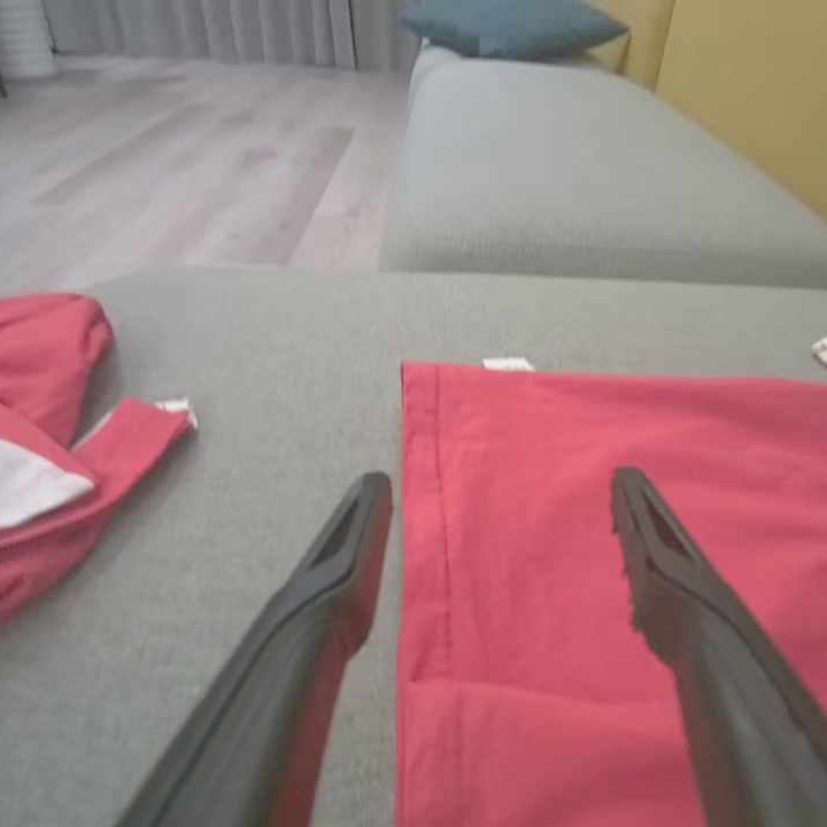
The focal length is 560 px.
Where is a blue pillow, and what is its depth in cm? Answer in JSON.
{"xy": [505, 30], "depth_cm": 141.0}
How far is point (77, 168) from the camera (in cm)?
160.8
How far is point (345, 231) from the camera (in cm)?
141.6
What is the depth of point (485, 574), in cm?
21.1
